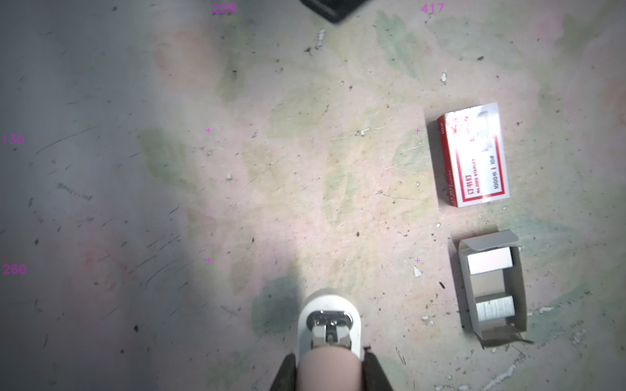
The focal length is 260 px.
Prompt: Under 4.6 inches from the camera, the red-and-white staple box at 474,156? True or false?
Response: False

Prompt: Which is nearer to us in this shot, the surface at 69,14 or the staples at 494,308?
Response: The staples at 494,308

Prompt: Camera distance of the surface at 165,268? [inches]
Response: Approx. 7 inches

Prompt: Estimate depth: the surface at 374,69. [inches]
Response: Approx. 7 inches

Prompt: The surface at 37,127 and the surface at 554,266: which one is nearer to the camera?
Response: The surface at 554,266

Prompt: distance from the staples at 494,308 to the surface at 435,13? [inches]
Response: Approx. 7 inches

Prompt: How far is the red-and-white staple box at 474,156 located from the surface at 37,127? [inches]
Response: Approx. 11 inches

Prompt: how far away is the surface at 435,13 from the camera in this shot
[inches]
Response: Approx. 6 inches

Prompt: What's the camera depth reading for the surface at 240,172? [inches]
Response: Approx. 7 inches

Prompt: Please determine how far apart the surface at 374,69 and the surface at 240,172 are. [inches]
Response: Approx. 4 inches

